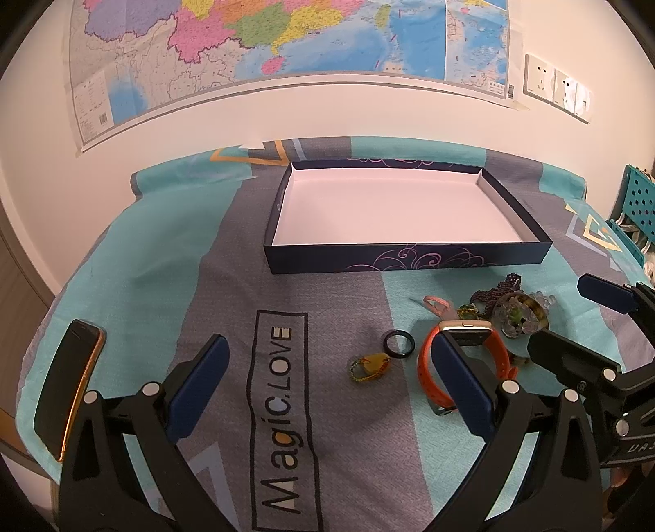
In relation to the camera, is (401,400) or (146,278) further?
(146,278)

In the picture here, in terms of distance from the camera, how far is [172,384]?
0.066 m

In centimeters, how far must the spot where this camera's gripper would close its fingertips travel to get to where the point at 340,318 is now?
5.5

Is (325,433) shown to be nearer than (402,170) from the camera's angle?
Yes

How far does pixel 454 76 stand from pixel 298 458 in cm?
51.7

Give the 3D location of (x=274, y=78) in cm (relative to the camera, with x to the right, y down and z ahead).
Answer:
(-8.7, -29.2, 31.1)

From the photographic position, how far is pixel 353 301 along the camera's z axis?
0.196 m

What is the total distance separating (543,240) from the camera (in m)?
0.208

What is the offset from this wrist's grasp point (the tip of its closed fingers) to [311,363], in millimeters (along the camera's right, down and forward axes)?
(-12, 32, 28)

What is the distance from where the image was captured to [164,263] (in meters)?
0.231

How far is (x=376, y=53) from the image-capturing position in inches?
11.12

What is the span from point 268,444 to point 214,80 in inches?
18.66

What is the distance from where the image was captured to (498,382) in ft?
0.221

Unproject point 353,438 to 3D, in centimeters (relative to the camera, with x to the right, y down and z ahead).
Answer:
(1.4, 10.2, 12.0)

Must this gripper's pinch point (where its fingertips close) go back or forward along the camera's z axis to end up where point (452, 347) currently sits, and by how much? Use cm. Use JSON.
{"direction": "back", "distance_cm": 3.9}

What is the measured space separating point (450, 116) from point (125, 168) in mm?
658

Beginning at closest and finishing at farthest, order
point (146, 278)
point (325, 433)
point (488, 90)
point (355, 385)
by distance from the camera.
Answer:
point (325, 433) → point (355, 385) → point (146, 278) → point (488, 90)

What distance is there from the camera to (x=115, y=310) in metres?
0.183

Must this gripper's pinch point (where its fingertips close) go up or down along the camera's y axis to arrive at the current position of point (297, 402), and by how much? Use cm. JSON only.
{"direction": "down", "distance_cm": 5.1}

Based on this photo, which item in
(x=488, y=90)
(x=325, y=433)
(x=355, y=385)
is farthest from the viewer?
(x=488, y=90)

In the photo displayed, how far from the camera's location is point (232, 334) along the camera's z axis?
0.568 ft

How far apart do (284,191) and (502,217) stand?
11.31 inches

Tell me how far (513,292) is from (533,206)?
0.236 meters

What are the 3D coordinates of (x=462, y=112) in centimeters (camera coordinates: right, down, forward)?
(23.4, -26.6, 33.7)

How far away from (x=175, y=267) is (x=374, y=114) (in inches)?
14.30

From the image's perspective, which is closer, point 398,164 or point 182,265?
point 182,265

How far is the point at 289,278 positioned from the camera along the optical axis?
0.214 meters
